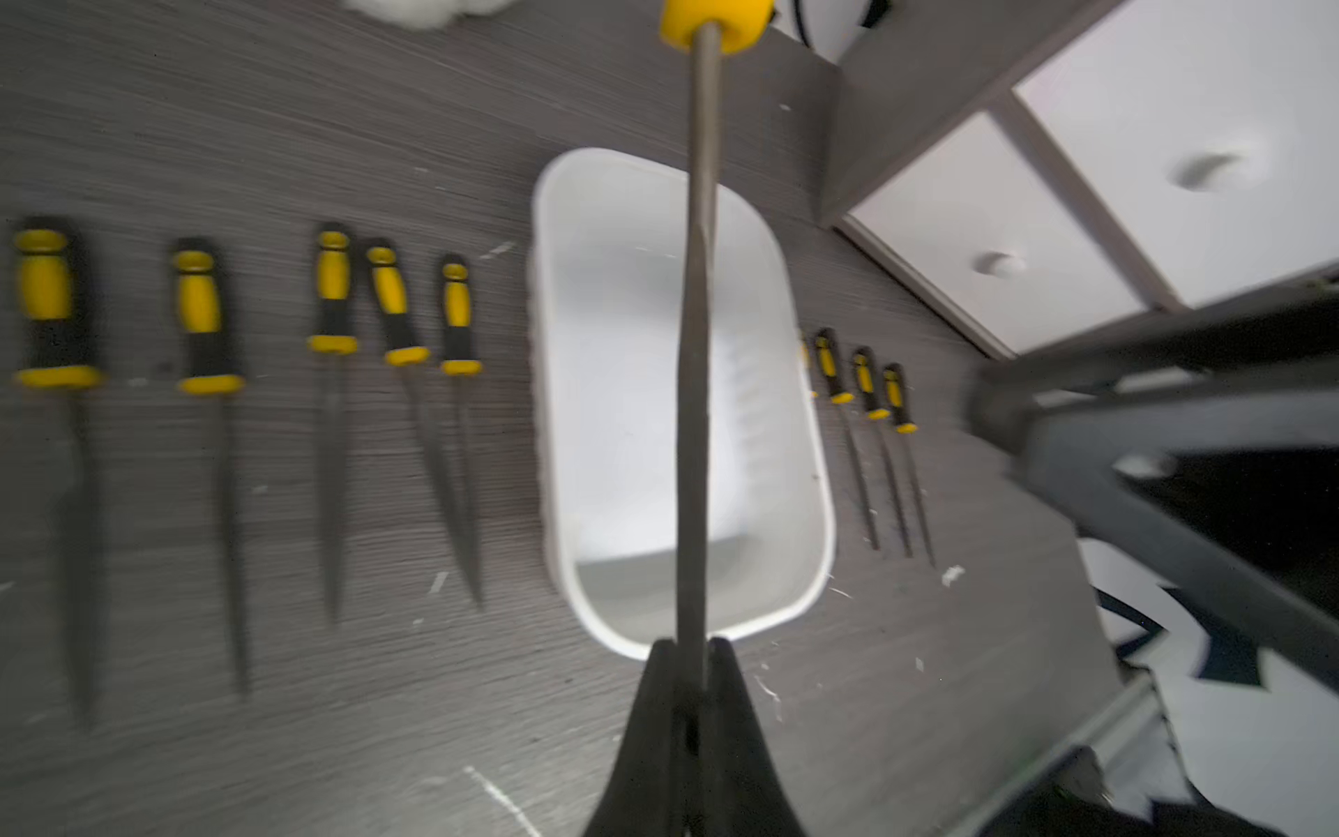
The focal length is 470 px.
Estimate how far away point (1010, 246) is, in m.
0.440
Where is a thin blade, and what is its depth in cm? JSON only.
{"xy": [425, 425], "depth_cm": 23.4}
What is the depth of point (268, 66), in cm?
23.8
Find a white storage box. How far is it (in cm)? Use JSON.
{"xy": [611, 201], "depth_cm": 28.7}
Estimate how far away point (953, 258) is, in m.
0.469
